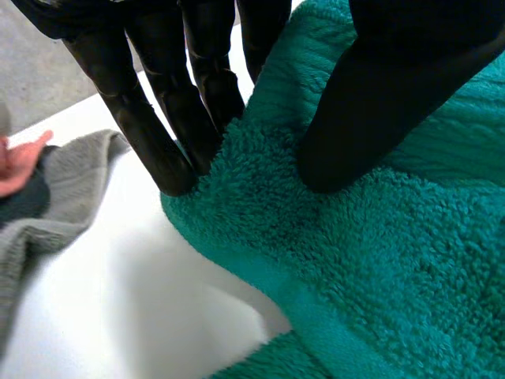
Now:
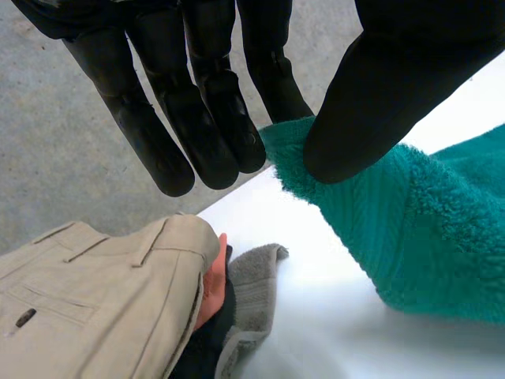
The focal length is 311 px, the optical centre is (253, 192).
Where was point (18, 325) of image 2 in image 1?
out of view
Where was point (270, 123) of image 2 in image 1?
hidden
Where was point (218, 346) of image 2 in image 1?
out of view
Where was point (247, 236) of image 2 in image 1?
hidden
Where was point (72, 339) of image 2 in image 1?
out of view
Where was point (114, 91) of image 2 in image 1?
on the gripper
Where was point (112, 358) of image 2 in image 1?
out of view
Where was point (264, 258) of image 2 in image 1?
[93, 144]
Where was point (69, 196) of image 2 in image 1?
out of view
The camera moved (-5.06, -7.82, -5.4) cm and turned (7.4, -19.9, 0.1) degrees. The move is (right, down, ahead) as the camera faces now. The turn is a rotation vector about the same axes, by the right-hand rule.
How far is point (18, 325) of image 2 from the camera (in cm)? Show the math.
In image 1: out of view, so can't triangulate
Depth: about 24.3 cm
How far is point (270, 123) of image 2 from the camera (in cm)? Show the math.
In image 1: hidden, so can't triangulate
Depth: about 66.4 cm
